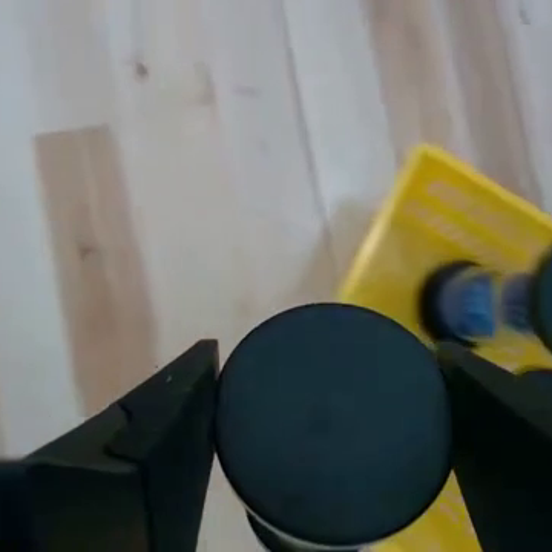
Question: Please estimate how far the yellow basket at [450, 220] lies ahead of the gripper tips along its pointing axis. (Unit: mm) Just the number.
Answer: 136

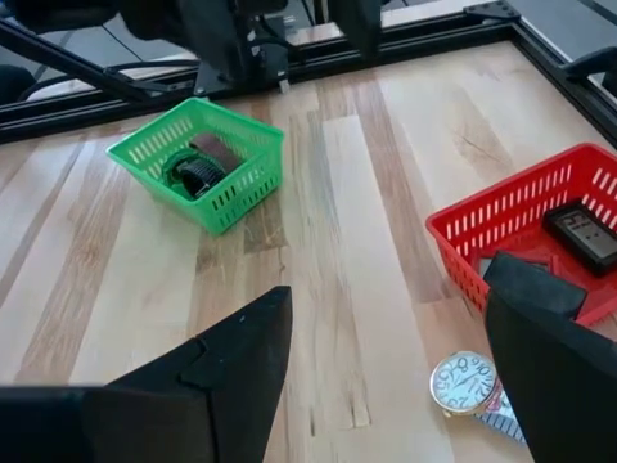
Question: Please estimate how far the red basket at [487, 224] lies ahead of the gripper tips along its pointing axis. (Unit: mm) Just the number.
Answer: 207

